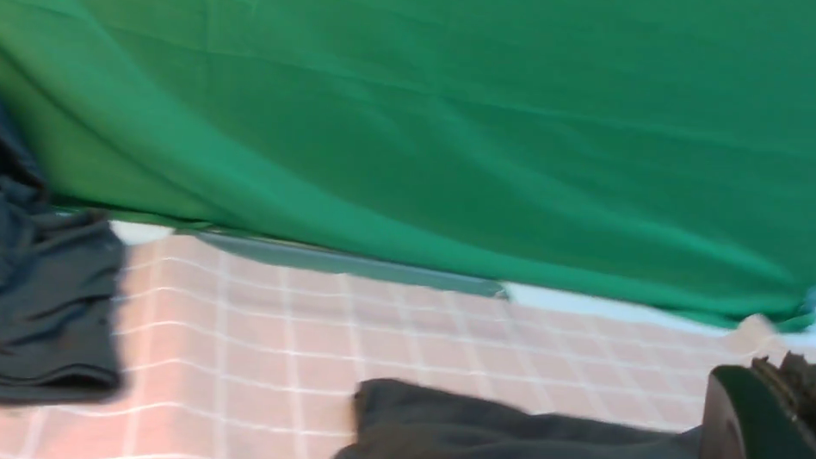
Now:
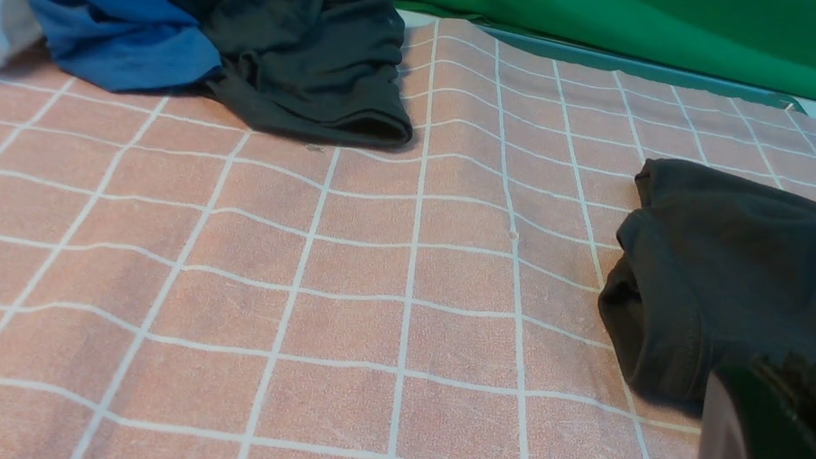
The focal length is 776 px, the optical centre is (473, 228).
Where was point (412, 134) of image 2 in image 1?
[124, 381]
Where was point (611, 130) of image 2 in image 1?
[333, 343]
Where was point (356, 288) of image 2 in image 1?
out of view
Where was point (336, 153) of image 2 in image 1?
[38, 415]
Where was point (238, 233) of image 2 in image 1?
out of view
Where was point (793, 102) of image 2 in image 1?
[501, 288]
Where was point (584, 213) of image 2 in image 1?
[300, 445]
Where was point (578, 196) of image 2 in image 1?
[295, 426]
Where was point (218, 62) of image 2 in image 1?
out of view
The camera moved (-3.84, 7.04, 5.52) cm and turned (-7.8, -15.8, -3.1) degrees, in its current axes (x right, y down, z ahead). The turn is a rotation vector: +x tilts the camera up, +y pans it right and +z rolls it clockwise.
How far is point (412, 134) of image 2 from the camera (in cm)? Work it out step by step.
Match in image 1: (124, 381)
Lens distortion: small
With the camera's turn undone = (124, 381) rotated by (7.8, 15.8, 3.1) degrees = (357, 254)
Disparity in y = 254 - 134 = 120 px
Pixels from centre = 254 - 228 = 26 px
Depth = (focal length * move down - pixels from centre * move ahead) / disparity = (776 * 7.04 - 26 * 5.52) / 120 = (5463.04 - 143.52) / 120 = 5319.52 / 120 = 44.3 cm
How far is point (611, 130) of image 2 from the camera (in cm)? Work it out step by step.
Match in image 1: (333, 343)
Lens distortion: small
With the camera's turn undone = (333, 343) rotated by (7.8, 15.8, 3.1) degrees = (546, 233)
Disparity in y = 233 - 130 = 103 px
Pixels from centre = 233 - 228 = 5 px
Depth = (focal length * move down - pixels from centre * move ahead) / disparity = (776 * 7.04 - 5 * 5.52) / 103 = (5463.04 - 27.6) / 103 = 5435.44 / 103 = 52.8 cm
